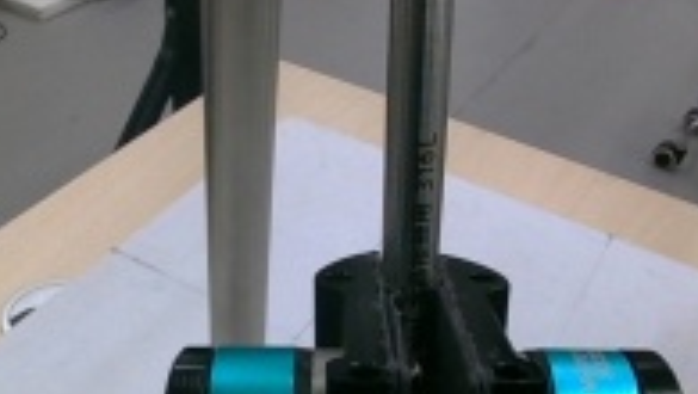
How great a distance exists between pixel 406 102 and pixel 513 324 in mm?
362

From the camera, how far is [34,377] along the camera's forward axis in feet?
1.246

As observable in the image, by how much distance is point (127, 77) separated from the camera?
190.3 centimetres

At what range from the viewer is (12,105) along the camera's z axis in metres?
1.747

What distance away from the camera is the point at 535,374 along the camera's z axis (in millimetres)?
77

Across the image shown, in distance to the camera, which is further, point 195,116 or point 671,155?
point 671,155

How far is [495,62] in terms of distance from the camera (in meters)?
2.172

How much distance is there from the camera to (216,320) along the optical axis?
23.9cm

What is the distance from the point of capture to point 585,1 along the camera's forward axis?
2589 mm

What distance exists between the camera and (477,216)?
1.717 ft

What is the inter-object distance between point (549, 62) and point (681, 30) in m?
0.555

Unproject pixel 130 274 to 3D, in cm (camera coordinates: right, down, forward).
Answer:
(-12.8, 4.6, 44.9)

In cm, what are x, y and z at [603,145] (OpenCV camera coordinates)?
(60.0, -11.9, 187.7)

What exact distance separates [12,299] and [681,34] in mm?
2403

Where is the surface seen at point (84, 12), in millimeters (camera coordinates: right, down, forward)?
(-727, -501, 2163)

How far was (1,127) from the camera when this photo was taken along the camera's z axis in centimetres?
168.1

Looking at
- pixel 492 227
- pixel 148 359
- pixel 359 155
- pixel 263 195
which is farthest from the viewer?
pixel 359 155

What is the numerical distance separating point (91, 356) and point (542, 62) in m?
1.972

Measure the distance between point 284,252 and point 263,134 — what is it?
279mm

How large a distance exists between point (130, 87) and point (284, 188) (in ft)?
4.726

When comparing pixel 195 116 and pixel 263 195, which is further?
pixel 195 116

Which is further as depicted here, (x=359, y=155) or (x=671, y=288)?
(x=359, y=155)

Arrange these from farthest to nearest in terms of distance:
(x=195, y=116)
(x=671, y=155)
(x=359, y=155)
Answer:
(x=671, y=155), (x=195, y=116), (x=359, y=155)
